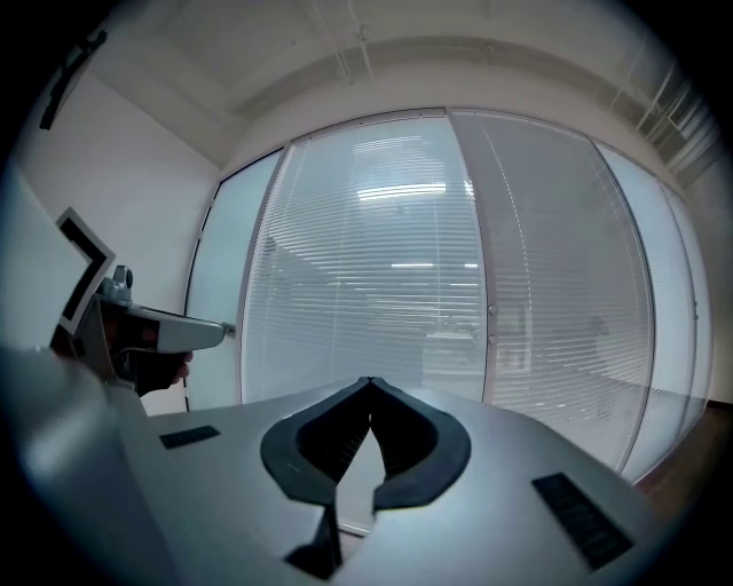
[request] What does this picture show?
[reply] A wide fisheye view past your closed black gripper fingers shows a room with large glass panels with blinds, and a hand holding a grey and black device on the left.
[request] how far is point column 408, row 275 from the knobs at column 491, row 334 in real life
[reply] The distance is about 0.322 metres.
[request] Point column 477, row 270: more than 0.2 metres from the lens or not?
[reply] Yes.
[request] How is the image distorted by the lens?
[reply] Strong fisheye curving with dark corners.
